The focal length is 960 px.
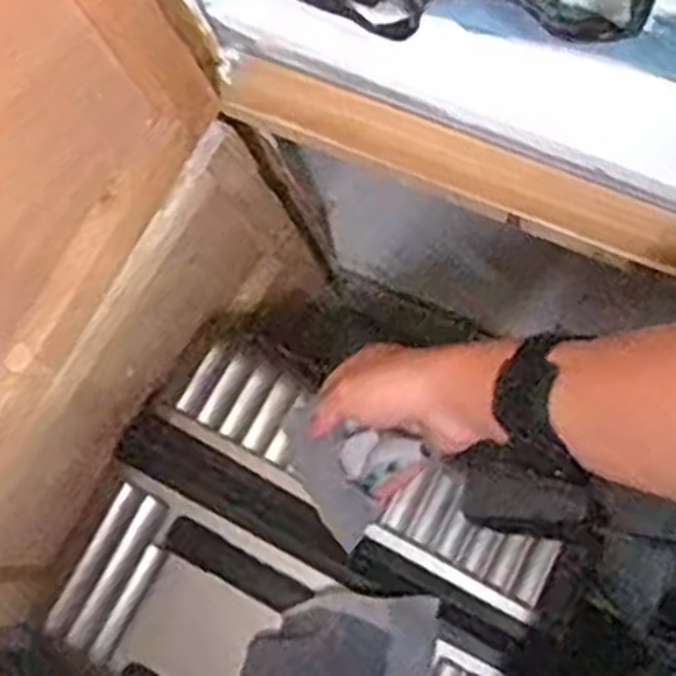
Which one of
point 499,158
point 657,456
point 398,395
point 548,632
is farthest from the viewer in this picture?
point 548,632

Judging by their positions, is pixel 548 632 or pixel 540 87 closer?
pixel 540 87

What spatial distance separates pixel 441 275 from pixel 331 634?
0.528m

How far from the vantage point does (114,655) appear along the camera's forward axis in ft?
2.552

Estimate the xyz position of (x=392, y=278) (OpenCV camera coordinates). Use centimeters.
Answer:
(6.9, -7.5, 119.7)

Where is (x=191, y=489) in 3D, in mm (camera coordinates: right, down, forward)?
(-114, 117, 802)

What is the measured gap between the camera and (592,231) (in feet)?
2.096

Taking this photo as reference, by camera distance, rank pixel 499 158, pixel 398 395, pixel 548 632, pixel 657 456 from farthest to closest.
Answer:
pixel 548 632 > pixel 499 158 > pixel 398 395 > pixel 657 456

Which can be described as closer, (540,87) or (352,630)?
(540,87)

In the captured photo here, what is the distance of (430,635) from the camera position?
74.8 centimetres

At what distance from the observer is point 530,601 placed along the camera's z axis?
745 mm

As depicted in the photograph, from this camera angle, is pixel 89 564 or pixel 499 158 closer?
pixel 499 158

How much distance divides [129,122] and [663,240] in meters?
0.360

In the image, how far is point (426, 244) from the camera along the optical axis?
1.156m

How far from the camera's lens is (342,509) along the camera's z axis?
650 millimetres

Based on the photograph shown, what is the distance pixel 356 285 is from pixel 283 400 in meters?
0.420

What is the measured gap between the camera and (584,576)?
0.737 m

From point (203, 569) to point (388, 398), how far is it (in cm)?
28.9

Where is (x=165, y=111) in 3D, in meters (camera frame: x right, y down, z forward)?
(-0.112, -0.149, 0.623)

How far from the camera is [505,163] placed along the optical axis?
0.644 meters

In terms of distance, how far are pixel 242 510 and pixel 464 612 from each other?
189mm

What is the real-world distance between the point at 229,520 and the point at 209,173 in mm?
274

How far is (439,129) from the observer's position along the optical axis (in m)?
0.652
